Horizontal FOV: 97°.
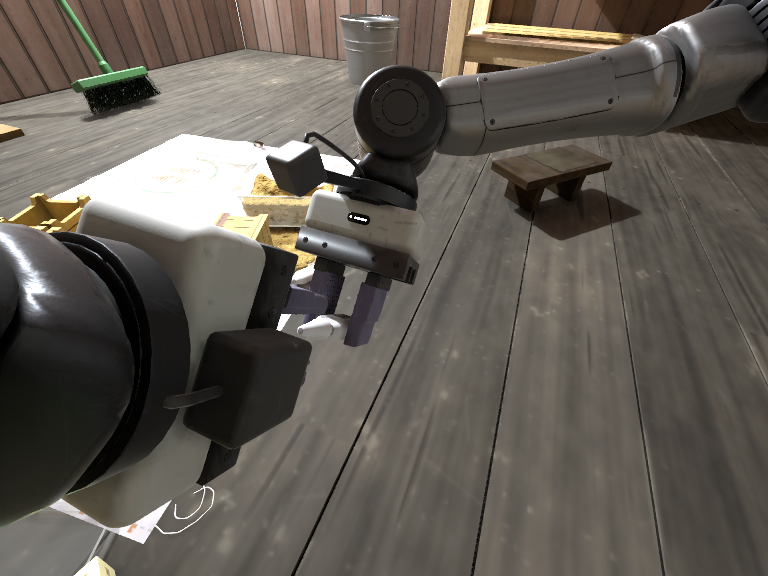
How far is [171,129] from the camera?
3.892 feet

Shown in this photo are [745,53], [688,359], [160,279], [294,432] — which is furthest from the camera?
[688,359]

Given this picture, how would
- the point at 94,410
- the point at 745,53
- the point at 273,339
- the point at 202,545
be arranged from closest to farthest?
the point at 94,410 → the point at 273,339 → the point at 745,53 → the point at 202,545

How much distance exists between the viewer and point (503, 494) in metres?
0.391

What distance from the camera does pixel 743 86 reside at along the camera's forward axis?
0.266 metres

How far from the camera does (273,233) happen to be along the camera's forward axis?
73.7cm

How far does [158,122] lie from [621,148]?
1641 millimetres

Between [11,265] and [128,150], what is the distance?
1286 mm

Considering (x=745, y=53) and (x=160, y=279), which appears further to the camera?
(x=745, y=53)

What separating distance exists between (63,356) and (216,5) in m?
2.744

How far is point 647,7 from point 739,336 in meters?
1.693

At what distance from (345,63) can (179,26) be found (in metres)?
0.905

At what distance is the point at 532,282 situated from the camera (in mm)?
660

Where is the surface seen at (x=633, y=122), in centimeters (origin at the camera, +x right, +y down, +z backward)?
(20.7, -13.7, -28.4)

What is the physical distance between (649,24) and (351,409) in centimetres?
210.6

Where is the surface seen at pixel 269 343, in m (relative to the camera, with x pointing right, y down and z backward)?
(-0.038, 0.018, -0.113)

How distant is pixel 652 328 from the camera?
58.3 centimetres

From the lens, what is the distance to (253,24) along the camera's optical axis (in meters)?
2.181

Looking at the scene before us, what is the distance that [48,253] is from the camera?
0.250 feet

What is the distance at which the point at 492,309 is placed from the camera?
60.4 centimetres

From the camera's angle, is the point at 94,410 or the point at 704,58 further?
the point at 704,58

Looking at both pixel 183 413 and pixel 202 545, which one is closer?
pixel 183 413

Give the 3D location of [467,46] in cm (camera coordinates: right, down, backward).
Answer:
(33.5, -96.9, -137.3)
